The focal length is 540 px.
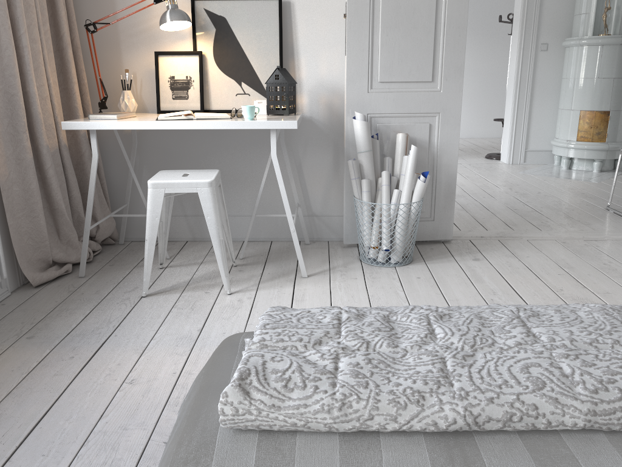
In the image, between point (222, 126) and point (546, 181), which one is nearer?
point (222, 126)

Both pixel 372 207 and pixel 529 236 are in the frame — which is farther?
pixel 529 236

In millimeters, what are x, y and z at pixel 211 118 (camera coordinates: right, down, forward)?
(-476, -540, 2582)

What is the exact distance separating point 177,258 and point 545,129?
187 inches

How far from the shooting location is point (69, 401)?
1680 millimetres

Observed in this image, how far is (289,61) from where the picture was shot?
3.04 meters

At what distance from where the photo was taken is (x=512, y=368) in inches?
27.3

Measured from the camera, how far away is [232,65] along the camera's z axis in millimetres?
2984

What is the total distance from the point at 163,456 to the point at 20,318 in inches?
73.2

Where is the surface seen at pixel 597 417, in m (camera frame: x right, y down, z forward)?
(0.33, 0.22, 0.63)

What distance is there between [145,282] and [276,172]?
79cm

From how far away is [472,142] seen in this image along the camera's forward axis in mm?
8227

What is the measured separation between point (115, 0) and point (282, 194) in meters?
1.49

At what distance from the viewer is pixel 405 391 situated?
2.17 ft

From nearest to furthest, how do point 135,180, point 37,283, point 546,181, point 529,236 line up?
point 37,283 < point 135,180 < point 529,236 < point 546,181

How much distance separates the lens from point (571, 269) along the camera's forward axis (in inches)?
111

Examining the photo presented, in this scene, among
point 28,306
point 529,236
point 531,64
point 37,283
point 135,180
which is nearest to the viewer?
point 28,306

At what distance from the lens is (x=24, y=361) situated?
192 cm

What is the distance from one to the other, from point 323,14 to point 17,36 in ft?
5.00

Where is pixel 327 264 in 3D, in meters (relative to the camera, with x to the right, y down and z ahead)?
(0.09, 0.18, 2.90)

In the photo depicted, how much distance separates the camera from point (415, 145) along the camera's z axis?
3058 millimetres

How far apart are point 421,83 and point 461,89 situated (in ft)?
0.77
